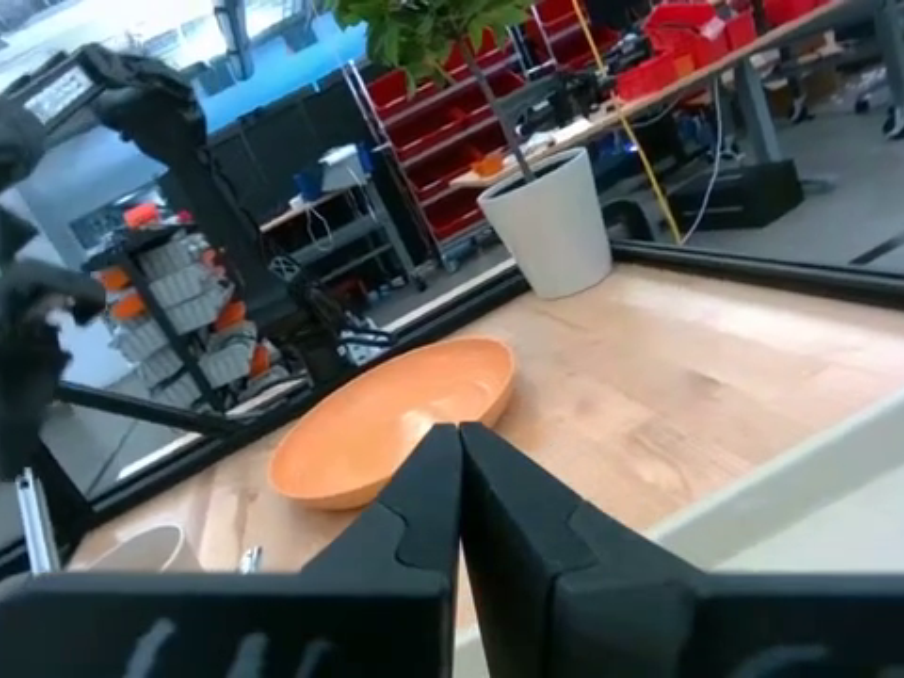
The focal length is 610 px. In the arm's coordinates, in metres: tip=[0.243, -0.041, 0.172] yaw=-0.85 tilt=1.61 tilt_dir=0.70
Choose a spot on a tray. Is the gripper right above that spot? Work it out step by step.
Tray: pixel (871, 501)
Where the gripper would land: below the picture
Gap right in the picture ≈ 0.134 m
Gap up in the picture ≈ 0.136 m
Picture right, in the arm's axes = (cos(yaw), sin(yaw)) = (cos(-0.85), sin(-0.85)) = (0.660, -0.751)
Picture up, in the arm's axes = (-sin(yaw), cos(yaw)) = (0.751, 0.660)
Move = gap right * picture right + gap up * picture up = 0.134 * (0.660, -0.751) + 0.136 * (0.751, 0.660) = (0.191, -0.011) m
New position = tip + move = (0.243, -0.041) + (0.191, -0.011) = (0.434, -0.052) m
Distance to move = sqrt(0.191^2 + (-0.011)^2) = 0.191 m
Lined up (within 0.02 m)? 0.191 >= 0.02, so no
